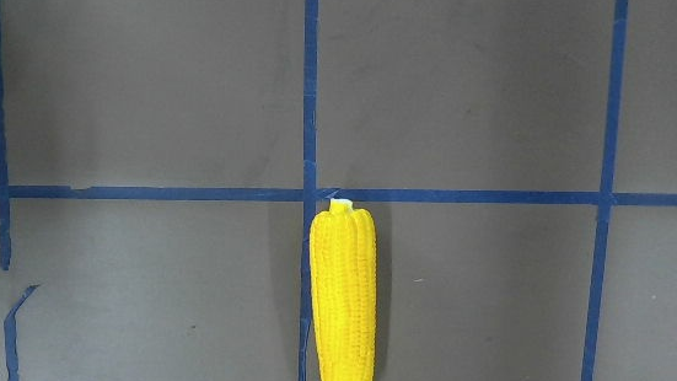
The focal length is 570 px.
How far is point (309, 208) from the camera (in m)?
0.456
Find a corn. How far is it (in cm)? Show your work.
Position in the image: (342, 242)
Opposite edges: (313, 318), (375, 318)
Apparent size = 375 − 313 = 62 px
Real size ≈ 4.7 cm
Distance = focal length × real size ÷ apparent size = 570 × 4.7 ÷ 62 = 43.2 cm
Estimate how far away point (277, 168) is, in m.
0.451
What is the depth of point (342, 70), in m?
0.439
